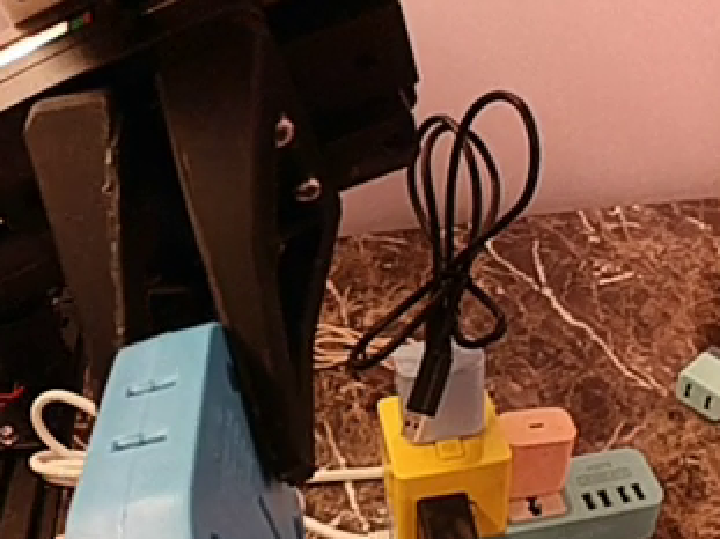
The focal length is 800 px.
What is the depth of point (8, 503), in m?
0.50
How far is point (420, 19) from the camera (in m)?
0.70
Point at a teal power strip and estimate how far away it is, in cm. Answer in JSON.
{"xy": [614, 493], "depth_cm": 42.1}
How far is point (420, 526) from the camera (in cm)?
38.4
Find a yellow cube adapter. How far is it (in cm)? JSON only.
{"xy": [471, 466], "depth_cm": 37.5}
